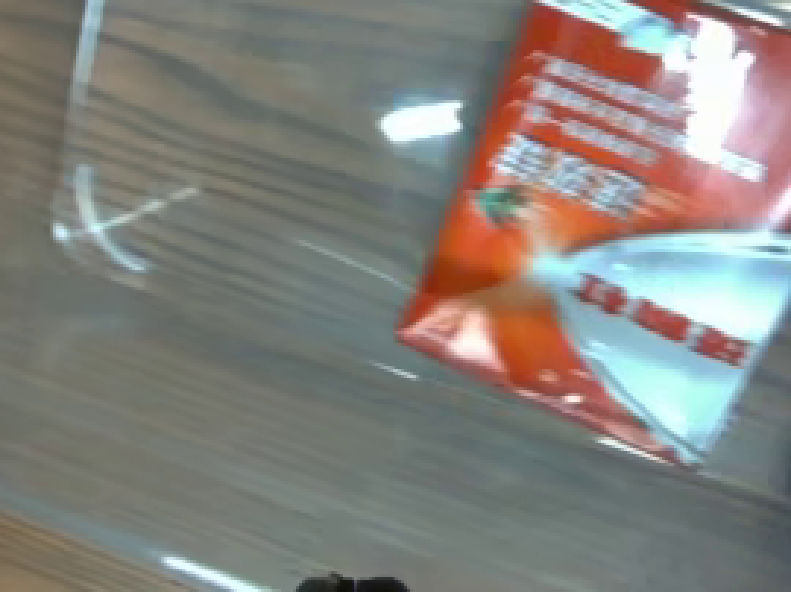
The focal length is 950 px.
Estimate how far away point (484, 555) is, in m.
0.25
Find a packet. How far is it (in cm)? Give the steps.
Pixel: (675, 150)
Edges: (569, 416), (730, 13)
Span in pixels = √((730 − 569)² + (416 − 13)²) = 434 px
Real span ≈ 8.6 cm
Depth = focal length × real span / span in pixels = 950 × 8.6 / 434 = 18.8 cm
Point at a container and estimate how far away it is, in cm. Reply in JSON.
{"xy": [89, 156], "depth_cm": 25.3}
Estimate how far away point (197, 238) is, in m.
0.25
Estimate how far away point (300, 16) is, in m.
0.23
